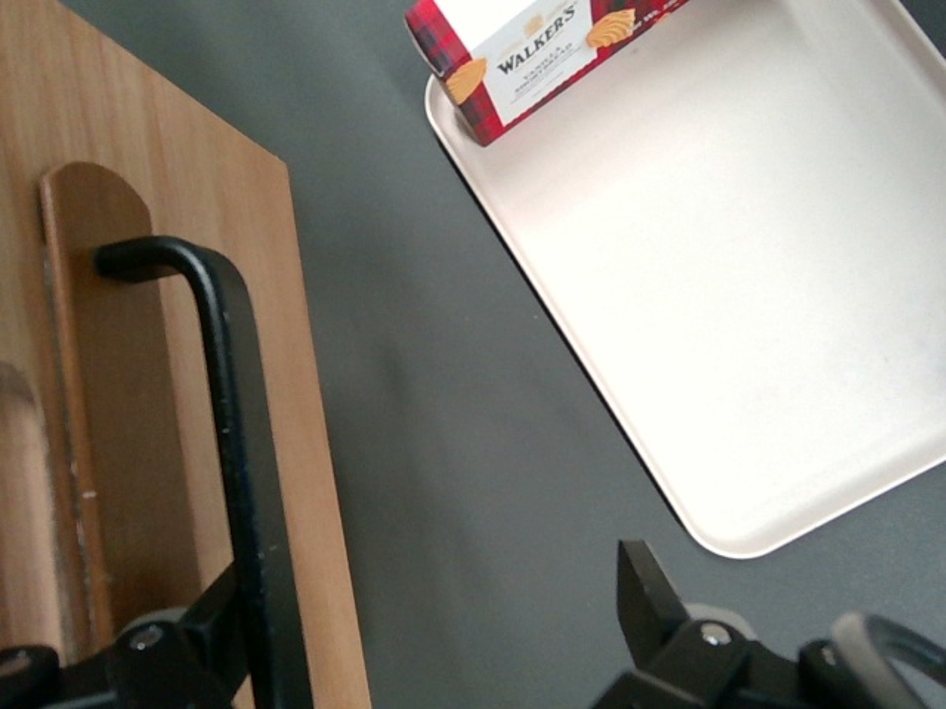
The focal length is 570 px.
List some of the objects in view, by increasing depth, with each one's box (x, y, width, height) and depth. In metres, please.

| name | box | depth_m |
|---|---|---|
| red plaid cookie box | [405, 0, 282, 145] | 0.307 |
| white tray | [426, 0, 520, 557] | 0.357 |

